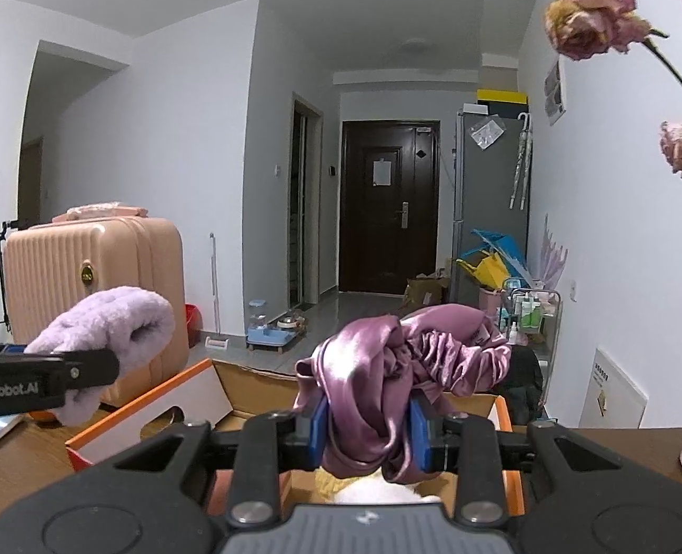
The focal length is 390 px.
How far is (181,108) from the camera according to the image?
2684 millimetres

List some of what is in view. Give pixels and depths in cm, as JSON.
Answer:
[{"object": "cardboard box", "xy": [242, 398], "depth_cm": 43.3}, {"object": "purple satin scrunchie", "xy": [400, 373], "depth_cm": 12.4}]

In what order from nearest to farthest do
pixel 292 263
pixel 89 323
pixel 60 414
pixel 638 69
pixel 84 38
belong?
pixel 60 414 < pixel 89 323 < pixel 638 69 < pixel 84 38 < pixel 292 263

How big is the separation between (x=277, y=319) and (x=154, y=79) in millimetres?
2324

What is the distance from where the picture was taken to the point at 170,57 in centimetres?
266.1

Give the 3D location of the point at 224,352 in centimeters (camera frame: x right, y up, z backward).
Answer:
(-85.5, -53.9, -275.3)

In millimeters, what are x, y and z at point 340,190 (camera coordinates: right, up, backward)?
(-11, 1062, -4729)

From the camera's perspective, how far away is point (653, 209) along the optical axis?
788mm

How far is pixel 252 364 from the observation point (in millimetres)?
2553

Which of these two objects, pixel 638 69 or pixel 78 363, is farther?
pixel 638 69

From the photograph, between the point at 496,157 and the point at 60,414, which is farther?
the point at 496,157

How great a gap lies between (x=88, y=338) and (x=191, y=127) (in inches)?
116.31

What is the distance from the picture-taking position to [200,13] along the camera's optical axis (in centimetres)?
255.0

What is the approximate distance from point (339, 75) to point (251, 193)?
7.704 feet

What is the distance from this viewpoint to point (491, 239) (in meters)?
2.454

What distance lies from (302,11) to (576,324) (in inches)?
119.97

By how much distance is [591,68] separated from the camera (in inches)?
45.77

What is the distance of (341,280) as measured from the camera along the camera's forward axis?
16.155ft
